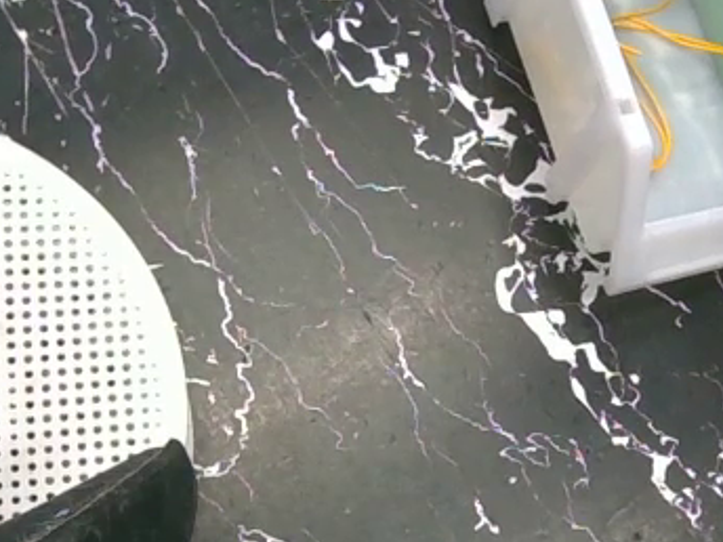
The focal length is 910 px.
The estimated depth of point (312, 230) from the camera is 15 in.
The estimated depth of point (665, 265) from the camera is 14 in.
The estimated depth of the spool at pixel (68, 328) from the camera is 11 in.
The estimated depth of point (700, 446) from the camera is 15 in.
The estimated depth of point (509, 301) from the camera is 15 in.
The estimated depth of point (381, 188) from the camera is 15 in.
